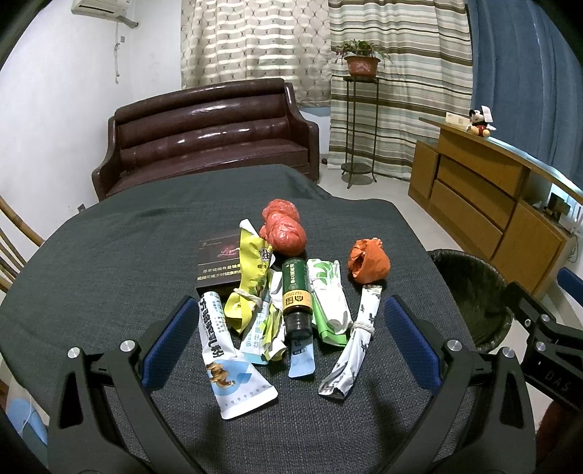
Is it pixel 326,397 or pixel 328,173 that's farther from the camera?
pixel 328,173

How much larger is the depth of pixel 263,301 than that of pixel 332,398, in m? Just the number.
0.04

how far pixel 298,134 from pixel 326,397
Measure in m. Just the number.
1.92

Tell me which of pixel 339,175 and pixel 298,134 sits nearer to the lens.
pixel 298,134

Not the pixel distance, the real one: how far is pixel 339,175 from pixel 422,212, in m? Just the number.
0.88

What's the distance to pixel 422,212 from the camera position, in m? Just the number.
1.46

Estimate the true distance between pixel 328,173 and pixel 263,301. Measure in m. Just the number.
2.08

